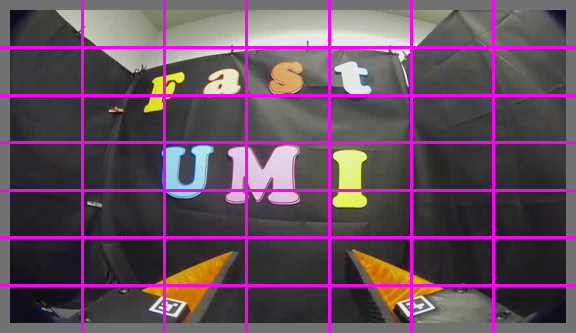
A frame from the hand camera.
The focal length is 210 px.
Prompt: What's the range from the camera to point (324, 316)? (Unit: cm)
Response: 86.1

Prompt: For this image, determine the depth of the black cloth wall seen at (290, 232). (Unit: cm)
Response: 94.9

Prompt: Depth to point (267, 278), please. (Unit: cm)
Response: 92.5

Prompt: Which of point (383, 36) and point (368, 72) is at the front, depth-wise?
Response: point (368, 72)

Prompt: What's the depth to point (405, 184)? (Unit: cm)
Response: 92.1

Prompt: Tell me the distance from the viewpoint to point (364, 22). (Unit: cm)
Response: 150.0

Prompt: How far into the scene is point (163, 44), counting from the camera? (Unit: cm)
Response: 168.1

